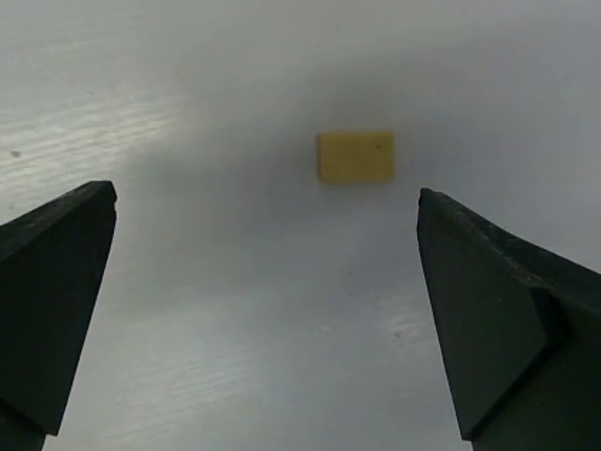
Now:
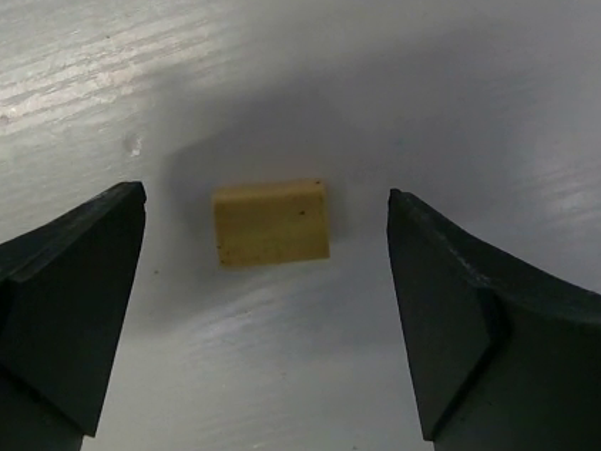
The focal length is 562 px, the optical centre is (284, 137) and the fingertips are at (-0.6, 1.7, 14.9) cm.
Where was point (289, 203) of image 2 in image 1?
[370, 140]
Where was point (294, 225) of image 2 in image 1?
[372, 154]
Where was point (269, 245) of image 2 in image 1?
[355, 166]
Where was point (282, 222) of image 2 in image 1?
[364, 151]
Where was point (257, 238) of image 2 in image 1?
[347, 161]
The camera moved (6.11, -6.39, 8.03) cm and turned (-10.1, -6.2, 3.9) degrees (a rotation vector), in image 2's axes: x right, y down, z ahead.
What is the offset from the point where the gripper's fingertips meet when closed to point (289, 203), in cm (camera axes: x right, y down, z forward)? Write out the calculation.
Match in image 1: (370, 140)
Lens distortion: small
Without the rotation = (370, 140) rotated by (10.1, 6.2, -3.9) degrees = (432, 31)
Disparity in y = 31 - 203 = -172 px
Pixels from centre = 31 - 137 = -106 px
Depth = (focal length * move down - pixels from centre * move ahead) / disparity = (562 * (-6.39) - (-106) * 8.03) / (-172) = (-3591.18 - (-851.18)) / (-172) = -2740 / (-172) = 15.9 cm
Right of the camera = (x - centre x) * depth / focal length = (289 - 284) * 15.9 / 562 = 0.1 cm
Down from the camera = (y - centre y) * depth / focal length = (203 - 137) * 15.9 / 562 = 1.9 cm
Offset = (right, down, depth) - fingertips = (0.1, 1.9, 15.9) - (-0.6, 1.7, 14.9) = (0.7, 0.2, 1.0) cm
Is that point where the fingertips would close? yes
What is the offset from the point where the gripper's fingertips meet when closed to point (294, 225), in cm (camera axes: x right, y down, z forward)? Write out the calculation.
Match in image 1: (372, 154)
Lens distortion: small
Without the rotation = (372, 154) rotated by (10.1, 6.2, -3.9) degrees = (435, 45)
Disparity in y = 45 - 225 = -180 px
Pixels from centre = 45 - 137 = -92 px
Depth = (focal length * move down - pixels from centre * move ahead) / disparity = (562 * (-6.39) - (-92) * 8.03) / (-180) = (-3591.18 - (-738.76)) / (-180) = -2852.42 / (-180) = 15.8 cm
Right of the camera = (x - centre x) * depth / focal length = (294 - 284) * 15.8 / 562 = 0.3 cm
Down from the camera = (y - centre y) * depth / focal length = (225 - 137) * 15.8 / 562 = 2.5 cm
Offset = (right, down, depth) - fingertips = (0.3, 2.5, 15.8) - (-0.6, 1.7, 14.9) = (0.9, 0.8, 0.9) cm
Is that point where the fingertips would close? maybe
